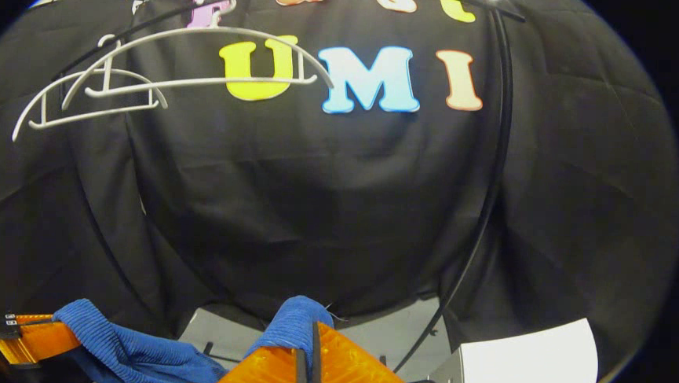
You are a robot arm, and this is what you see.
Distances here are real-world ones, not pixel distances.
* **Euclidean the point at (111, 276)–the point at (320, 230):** 38 inches.
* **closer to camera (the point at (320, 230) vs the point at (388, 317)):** The point at (320, 230).
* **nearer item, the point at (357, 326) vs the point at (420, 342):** The point at (420, 342).
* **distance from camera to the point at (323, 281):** 42 inches.
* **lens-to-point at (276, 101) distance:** 34 inches.
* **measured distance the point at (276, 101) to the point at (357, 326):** 48 inches.
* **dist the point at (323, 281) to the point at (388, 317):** 18 inches.
